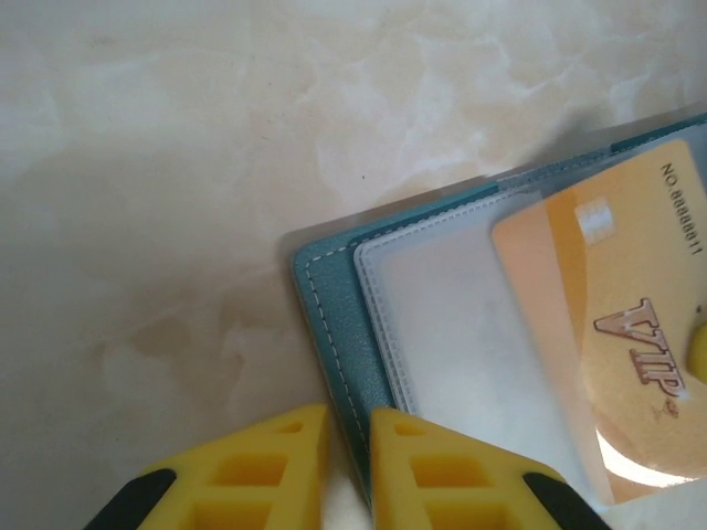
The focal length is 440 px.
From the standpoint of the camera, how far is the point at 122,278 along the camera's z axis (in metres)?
0.078

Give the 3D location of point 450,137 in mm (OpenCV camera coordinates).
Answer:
(26, -32, 107)

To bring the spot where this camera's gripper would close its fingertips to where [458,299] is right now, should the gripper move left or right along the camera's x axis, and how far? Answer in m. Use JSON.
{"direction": "right", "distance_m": 0.026}

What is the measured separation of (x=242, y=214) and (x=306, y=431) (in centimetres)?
4.3

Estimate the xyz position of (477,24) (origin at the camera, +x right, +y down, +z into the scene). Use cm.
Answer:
(3.4, -6.2, 11.0)

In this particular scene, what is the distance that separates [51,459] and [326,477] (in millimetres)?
53

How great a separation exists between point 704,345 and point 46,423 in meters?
0.148

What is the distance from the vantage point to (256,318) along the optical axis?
3.49 inches

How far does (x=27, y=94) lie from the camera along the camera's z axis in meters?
0.072

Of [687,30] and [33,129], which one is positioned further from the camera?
[687,30]

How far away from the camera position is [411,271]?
0.099 metres

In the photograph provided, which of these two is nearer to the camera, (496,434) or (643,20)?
(496,434)

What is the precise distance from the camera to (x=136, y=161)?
0.079 m

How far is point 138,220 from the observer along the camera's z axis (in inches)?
3.12

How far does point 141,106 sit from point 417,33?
6.5 cm

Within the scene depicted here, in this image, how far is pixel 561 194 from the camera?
0.105 meters

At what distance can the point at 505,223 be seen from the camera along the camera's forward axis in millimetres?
105

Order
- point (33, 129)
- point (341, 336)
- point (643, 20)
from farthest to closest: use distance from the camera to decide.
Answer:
point (643, 20), point (341, 336), point (33, 129)

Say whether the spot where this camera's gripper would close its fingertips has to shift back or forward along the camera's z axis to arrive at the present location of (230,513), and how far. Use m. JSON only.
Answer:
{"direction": "back", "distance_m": 0.035}

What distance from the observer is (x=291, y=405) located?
0.302ft

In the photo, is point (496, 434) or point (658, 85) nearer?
point (496, 434)

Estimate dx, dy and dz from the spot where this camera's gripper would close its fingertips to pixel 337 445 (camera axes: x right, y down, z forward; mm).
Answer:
(-3, 5, 3)

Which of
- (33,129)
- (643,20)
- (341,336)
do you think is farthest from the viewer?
(643,20)

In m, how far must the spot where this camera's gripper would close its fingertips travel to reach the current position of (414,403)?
0.016

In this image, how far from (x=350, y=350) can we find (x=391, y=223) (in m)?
0.030

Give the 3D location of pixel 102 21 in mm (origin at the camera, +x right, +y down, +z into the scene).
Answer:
(-43, -44, 76)
